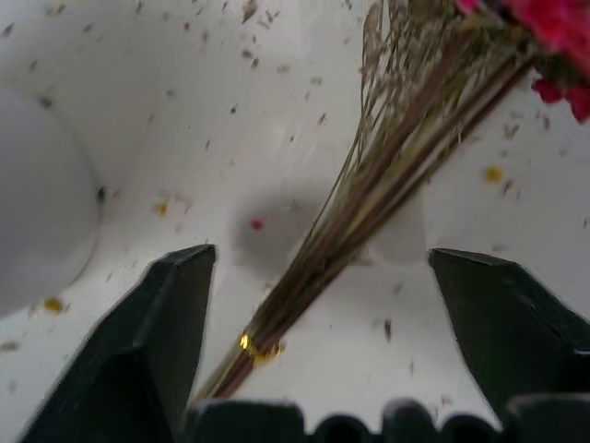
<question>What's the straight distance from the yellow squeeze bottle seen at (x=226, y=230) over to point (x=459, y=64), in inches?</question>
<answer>The camera can't see the yellow squeeze bottle from here.</answer>
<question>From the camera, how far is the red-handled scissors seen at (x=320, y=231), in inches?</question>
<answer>This photo doesn't show any red-handled scissors.</answer>
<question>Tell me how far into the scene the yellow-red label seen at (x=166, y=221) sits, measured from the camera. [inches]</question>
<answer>I don't see the yellow-red label anywhere in the frame.</answer>
<question>What's the depth to the stems seen at (x=369, y=204), in inches?</question>
<answer>About 4.0 inches.</answer>
